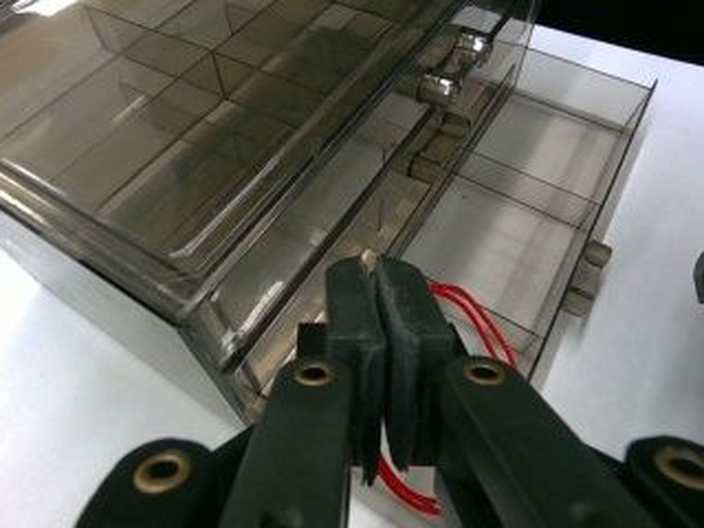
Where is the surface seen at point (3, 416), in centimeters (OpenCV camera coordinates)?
(-13.9, 6.1, 18.3)

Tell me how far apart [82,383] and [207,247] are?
13.4 centimetres

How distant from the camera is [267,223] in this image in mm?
103

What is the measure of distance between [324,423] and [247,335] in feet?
0.198

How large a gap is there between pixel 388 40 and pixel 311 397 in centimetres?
11.4

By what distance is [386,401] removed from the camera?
0.268ft

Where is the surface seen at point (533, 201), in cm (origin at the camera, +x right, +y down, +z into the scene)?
(8.7, -3.0, 23.5)

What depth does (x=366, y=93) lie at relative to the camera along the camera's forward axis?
0.126m

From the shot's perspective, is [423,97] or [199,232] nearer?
[199,232]

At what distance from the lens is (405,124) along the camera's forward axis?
156 millimetres

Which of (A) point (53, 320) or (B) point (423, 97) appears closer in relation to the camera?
(B) point (423, 97)

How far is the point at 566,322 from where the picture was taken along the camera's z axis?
0.667 feet

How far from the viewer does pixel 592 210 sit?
219 mm

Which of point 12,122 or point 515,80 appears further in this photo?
point 515,80

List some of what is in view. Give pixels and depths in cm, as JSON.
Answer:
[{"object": "divided drawer", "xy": [511, 221], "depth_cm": 23.0}]

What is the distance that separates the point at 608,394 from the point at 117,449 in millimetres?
188

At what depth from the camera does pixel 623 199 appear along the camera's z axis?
0.784 feet

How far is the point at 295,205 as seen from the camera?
0.364 feet
